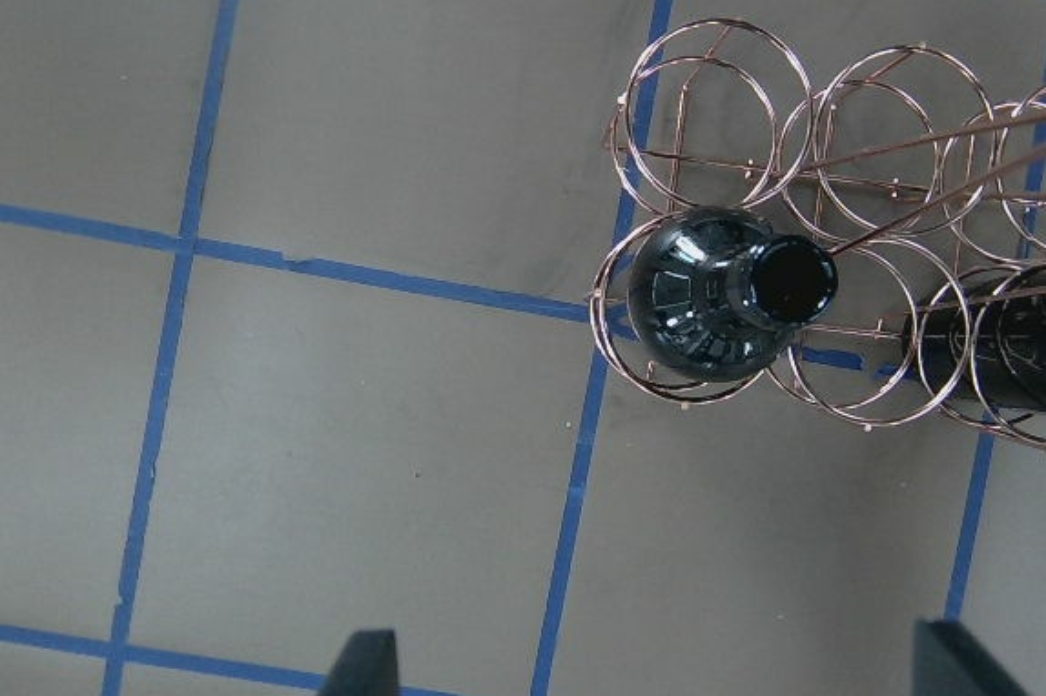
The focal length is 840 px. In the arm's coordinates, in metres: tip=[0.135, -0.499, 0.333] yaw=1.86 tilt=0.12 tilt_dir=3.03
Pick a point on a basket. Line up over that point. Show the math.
Basket: at (857, 113)
Where the gripper would land: (584, 441)
Gap right in the image ≈ 0.164 m
Gap up in the image ≈ 0.189 m
Image right, in the arm's axes = (cos(yaw), sin(yaw)) = (cos(1.86), sin(1.86)) = (-0.285, 0.958)
Image up, in the arm's axes = (-sin(yaw), cos(yaw)) = (-0.958, -0.285)
Move = gap right × image right + gap up × image up = 0.164 × (-0.285, 0.958) + 0.189 × (-0.958, -0.285) = (-0.228, 0.103) m
New position = tip + move = (0.135, -0.499) + (-0.228, 0.103) = (-0.093, -0.396) m
Length of the move = √((-0.228)² + 0.103²) = 0.250 m
Lined up before the move (within 0.02 m)? 0.250 ≥ 0.02, so no
